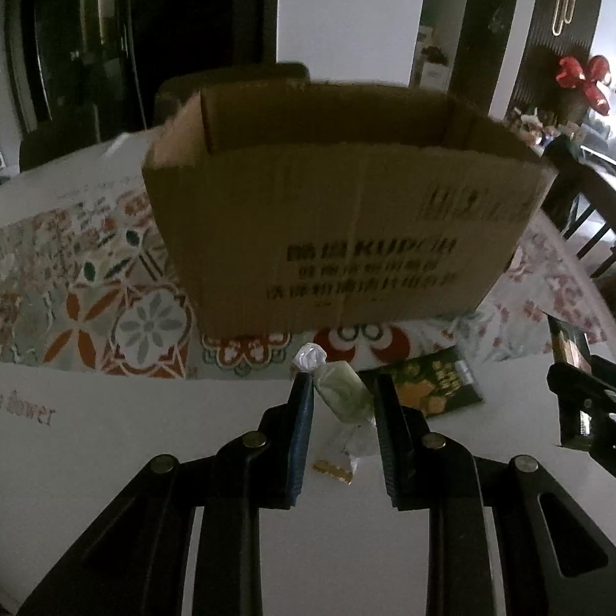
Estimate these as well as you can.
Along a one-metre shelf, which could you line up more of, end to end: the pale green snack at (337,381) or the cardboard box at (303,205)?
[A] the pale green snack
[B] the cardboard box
A
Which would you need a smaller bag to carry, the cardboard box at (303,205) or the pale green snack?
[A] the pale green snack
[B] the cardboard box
A
